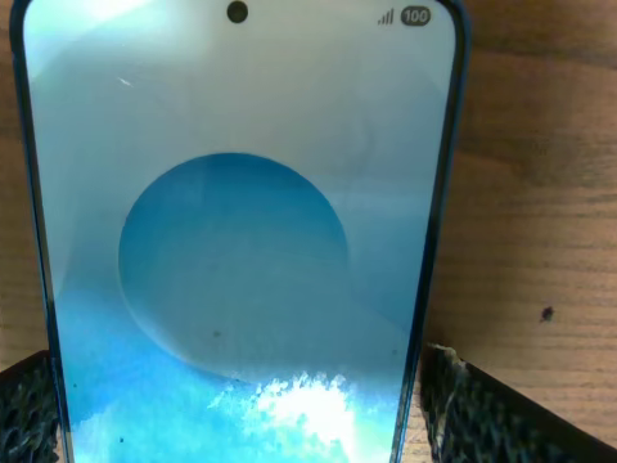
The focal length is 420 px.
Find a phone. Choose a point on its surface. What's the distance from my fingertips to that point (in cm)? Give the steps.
Where the fingertips would meet: at (247, 380), depth ≈ 9.5 cm
Phone: at (238, 122), depth ≈ 7.0 cm
Forward = object depth - fingertip depth = 7.0 - 9.5 = -2.5 cm
Right of the fingertips ≈ -0.1 cm
Down from the fingertips ≈ -5.2 cm
Straight-line distance = sqrt(forward^2 + right^2 + down^2) = sqrt((-2.5)^2 + (-0.1)^2 + (-5.2)^2) = 5.8 cm
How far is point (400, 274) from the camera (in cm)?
7.9
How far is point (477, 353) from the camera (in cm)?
9.2
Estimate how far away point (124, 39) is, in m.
0.067
